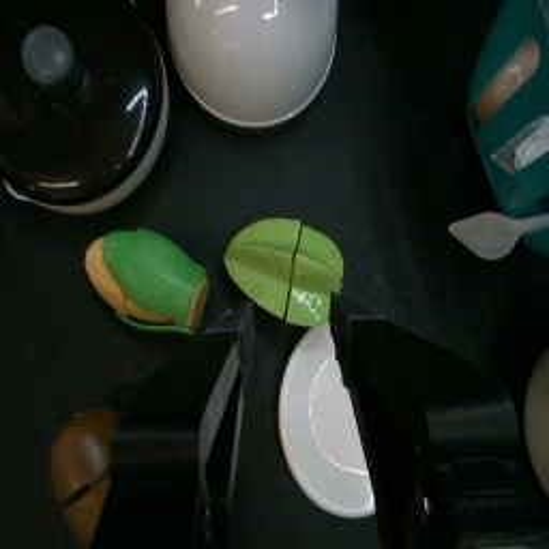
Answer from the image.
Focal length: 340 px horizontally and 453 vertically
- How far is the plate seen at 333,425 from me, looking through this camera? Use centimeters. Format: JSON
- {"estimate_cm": 22.7}
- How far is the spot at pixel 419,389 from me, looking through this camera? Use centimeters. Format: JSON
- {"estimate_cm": 7.7}
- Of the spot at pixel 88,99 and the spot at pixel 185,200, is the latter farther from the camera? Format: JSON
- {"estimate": true}
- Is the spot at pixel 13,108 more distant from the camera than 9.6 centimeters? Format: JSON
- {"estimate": true}
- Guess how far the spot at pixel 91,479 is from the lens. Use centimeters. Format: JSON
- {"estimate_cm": 17.4}
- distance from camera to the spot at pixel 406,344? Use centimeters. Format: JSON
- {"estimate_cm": 9.6}
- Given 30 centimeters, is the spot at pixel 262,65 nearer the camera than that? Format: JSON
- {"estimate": true}
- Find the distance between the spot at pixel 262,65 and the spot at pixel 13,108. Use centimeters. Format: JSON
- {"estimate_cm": 14.8}
